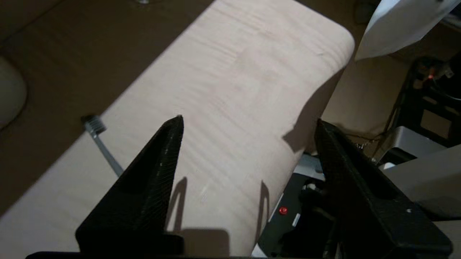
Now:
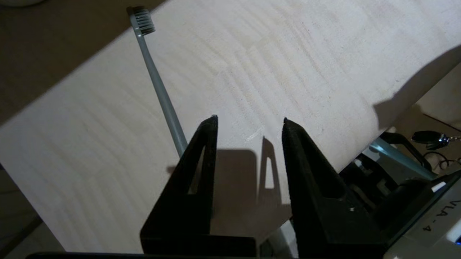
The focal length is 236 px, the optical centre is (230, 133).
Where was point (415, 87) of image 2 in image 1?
[307, 119]
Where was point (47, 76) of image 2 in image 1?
[13, 191]
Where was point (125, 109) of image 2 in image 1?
[93, 198]
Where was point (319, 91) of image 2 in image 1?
[244, 140]
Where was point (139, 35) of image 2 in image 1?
[94, 136]
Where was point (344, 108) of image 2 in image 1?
[265, 148]
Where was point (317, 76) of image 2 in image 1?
[239, 130]
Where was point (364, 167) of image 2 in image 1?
[319, 188]
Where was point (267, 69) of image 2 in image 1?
[202, 135]
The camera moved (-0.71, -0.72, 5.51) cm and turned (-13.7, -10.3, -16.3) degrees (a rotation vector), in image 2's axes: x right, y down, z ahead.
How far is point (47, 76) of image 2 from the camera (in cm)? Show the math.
Match in image 1: (13, 191)
Lens distortion: small
Corrected for the turn = (13, 191) rotated by (13.7, 10.3, 16.3) degrees = (82, 81)
Disparity in x = 82 - 47 = 35 px
Pixels from centre = 82 - 230 = -148 px
Depth = (focal length * move right - pixels from centre * move ahead) / disparity = (236 * (-0.71) - (-148) * 5.51) / 35 = (-167.56 - (-815.48)) / 35 = 647.92 / 35 = 18.5 cm
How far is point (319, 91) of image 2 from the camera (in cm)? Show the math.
Match in image 1: (244, 140)
Lens distortion: small
Corrected for the turn = (244, 140) rotated by (13.7, 10.3, 16.3) degrees = (293, 93)
Disparity in x = 293 - 319 = -26 px
Pixels from centre = 293 - 230 = 63 px
Depth = (focal length * move right - pixels from centre * move ahead) / disparity = (236 * (-0.71) - 63 * 5.51) / (-26) = (-167.56 - 347.13) / (-26) = -514.69 / (-26) = 19.8 cm
